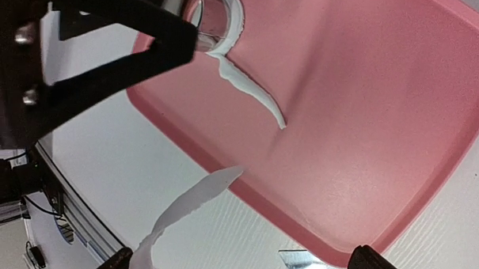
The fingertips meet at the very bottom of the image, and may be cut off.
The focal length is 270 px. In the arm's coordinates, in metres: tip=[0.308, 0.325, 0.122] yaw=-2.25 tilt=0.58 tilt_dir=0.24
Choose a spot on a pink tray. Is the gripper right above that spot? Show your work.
Pink tray: at (382, 70)
Spot straight below the gripper: (324, 174)
Offset right in the image ≈ 0.041 m
Offset up in the image ≈ 0.080 m
Image right, in the arm's axes = (cos(yaw), sin(yaw)) = (cos(-2.25), sin(-2.25)) = (-0.628, -0.778)
Image up, in the arm's axes = (-sin(yaw), cos(yaw)) = (0.778, -0.628)
Move = offset right * image right + offset up * image up = 0.041 * (-0.628, -0.778) + 0.080 * (0.778, -0.628) = (0.036, -0.082) m
Target = tip + move = (0.308, 0.325) + (0.036, -0.082) = (0.344, 0.243) m
Distance to move = sqrt(0.036^2 + (-0.082)^2) = 0.090 m
Lined up (within 0.02 m)? 0.090 >= 0.02, so no
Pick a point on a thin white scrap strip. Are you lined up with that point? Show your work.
Thin white scrap strip: at (139, 267)
Spot straight below the gripper: (324, 174)
Offset right in the image ≈ -0.039 m
Offset up in the image ≈ -0.004 m
Image right, in the arm's axes = (cos(yaw), sin(yaw)) = (cos(-2.25), sin(-2.25)) = (-0.628, -0.778)
Image up, in the arm's axes = (-sin(yaw), cos(yaw)) = (0.778, -0.628)
Move = offset right * image right + offset up * image up = -0.039 * (-0.628, -0.778) + (-0.004) * (0.778, -0.628) = (0.021, 0.033) m
Target = tip + move = (0.308, 0.325) + (0.021, 0.033) = (0.329, 0.358) m
Distance to move = sqrt(0.021^2 + 0.033^2) = 0.039 m
Lined up (within 0.02 m)? 0.039 >= 0.02, so no
